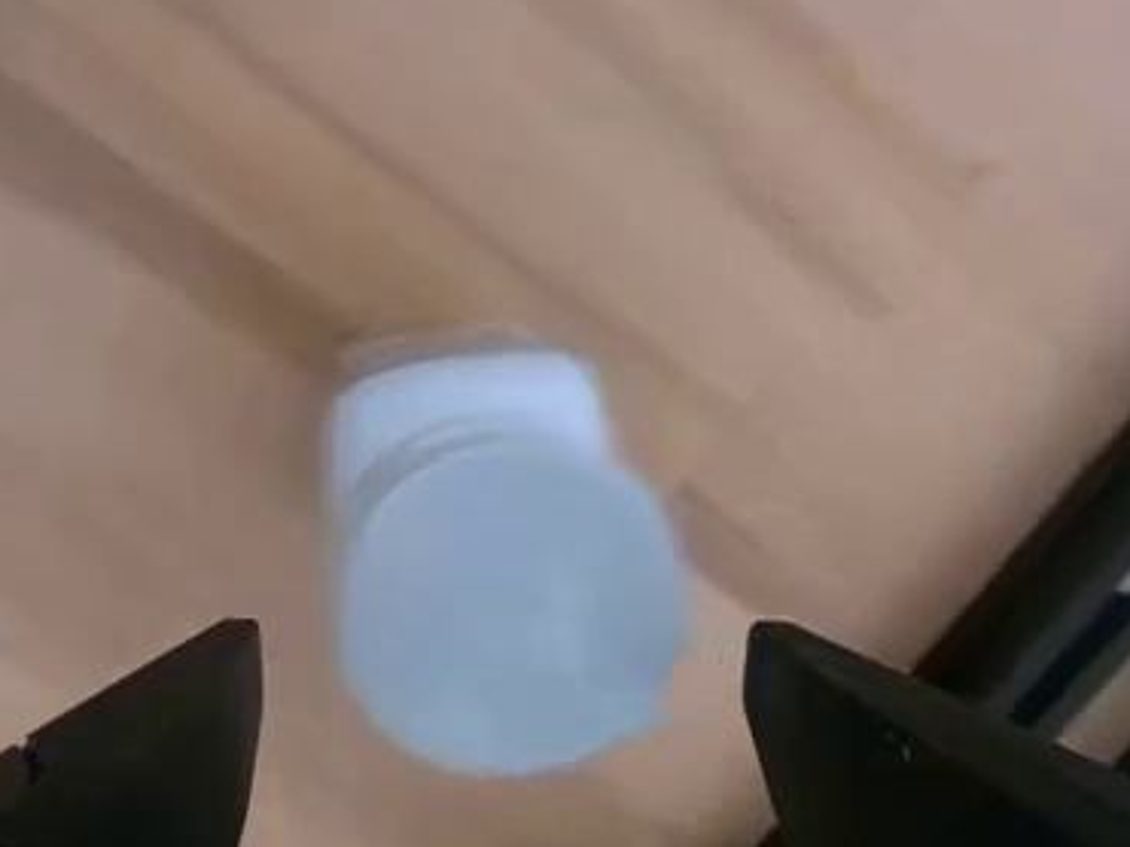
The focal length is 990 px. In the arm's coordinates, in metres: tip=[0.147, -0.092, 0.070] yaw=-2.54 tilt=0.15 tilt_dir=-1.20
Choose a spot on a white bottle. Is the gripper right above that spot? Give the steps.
White bottle: pixel (507, 546)
Where the gripper would land: (518, 650)
Gap right in the image: about -0.002 m
Gap up in the image: about 0.012 m
Image right, in the arm's axes = (cos(yaw), sin(yaw)) = (cos(-2.54), sin(-2.54)) = (-0.824, -0.566)
Image up, in the arm's axes = (-sin(yaw), cos(yaw)) = (0.566, -0.824)
Move = gap right * image right + gap up * image up = -0.002 * (-0.824, -0.566) + 0.012 * (0.566, -0.824) = (0.008, -0.009) m
New position = tip + move = (0.147, -0.092) + (0.008, -0.009) = (0.155, -0.101) m
Length of the move = sqrt(0.008^2 + (-0.009)^2) = 0.012 m
Lined up (within 0.02 m)? 0.012 < 0.02, so yes
